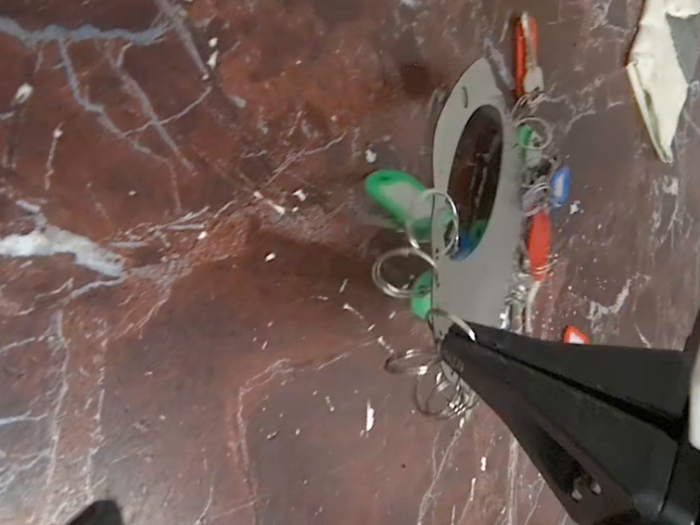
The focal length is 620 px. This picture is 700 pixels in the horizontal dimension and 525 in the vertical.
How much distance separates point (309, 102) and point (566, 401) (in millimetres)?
141

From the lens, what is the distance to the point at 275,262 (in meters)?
0.249

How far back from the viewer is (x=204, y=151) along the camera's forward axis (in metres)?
0.220

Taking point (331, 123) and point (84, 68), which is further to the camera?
point (331, 123)

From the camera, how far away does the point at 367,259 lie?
28.5 centimetres

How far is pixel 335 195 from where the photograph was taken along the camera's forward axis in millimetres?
265

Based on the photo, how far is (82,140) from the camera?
0.192m

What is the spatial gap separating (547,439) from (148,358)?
13.4 centimetres

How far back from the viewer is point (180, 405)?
231 millimetres

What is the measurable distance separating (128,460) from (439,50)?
8.22 inches

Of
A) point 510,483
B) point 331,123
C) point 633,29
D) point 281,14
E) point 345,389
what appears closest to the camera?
point 281,14

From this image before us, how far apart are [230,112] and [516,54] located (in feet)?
0.653

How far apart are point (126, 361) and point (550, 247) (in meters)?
0.286

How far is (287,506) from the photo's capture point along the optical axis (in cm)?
27.4

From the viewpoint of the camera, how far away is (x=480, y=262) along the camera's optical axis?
34.0 cm

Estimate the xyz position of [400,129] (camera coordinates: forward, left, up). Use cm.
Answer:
(28.8, -2.5, 5.9)

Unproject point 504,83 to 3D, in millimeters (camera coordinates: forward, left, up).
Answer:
(346, -92, 98)

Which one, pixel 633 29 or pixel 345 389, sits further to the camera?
pixel 633 29

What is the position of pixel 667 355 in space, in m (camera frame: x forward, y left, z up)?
(0.186, -0.099, -0.027)

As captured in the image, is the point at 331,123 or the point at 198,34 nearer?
the point at 198,34

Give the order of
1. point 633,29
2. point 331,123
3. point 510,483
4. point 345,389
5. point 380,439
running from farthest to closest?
point 633,29
point 510,483
point 380,439
point 345,389
point 331,123

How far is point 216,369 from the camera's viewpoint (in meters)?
0.238

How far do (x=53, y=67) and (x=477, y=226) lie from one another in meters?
0.219
